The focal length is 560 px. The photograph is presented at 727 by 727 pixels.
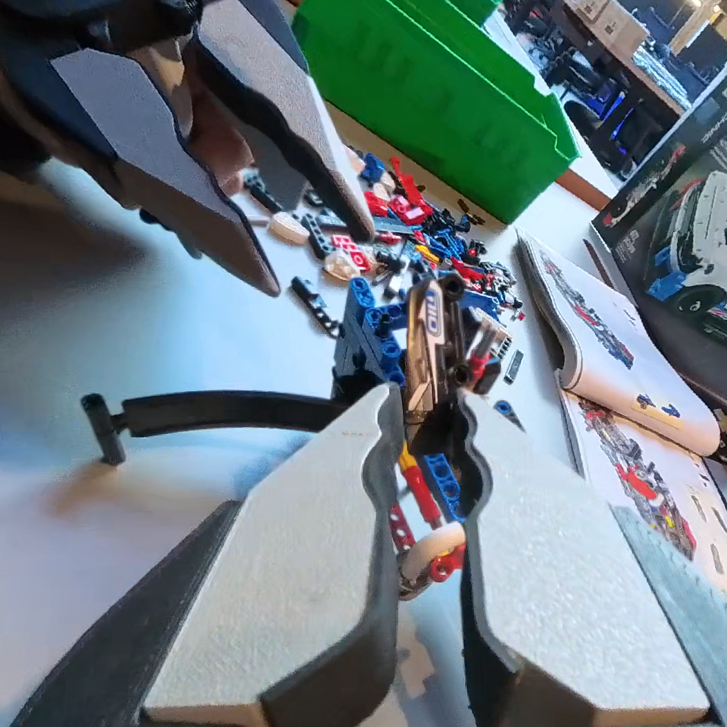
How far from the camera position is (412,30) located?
53.5 cm

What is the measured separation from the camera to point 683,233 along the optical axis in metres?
0.698

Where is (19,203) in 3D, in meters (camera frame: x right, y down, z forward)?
(-0.159, -0.071, 0.303)

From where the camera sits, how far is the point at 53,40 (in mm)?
220

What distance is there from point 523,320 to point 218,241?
0.363m

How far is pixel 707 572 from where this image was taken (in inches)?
14.82

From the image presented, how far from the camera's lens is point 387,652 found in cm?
7.4

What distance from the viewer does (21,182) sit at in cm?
31.5

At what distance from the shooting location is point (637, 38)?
117.82 inches

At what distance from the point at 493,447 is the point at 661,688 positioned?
5.5cm

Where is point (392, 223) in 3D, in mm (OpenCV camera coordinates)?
(30, -110, 486)

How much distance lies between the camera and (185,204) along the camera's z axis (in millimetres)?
204

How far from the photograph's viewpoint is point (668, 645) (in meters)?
0.062

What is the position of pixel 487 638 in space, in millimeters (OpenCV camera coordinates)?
(16, 36, 66)
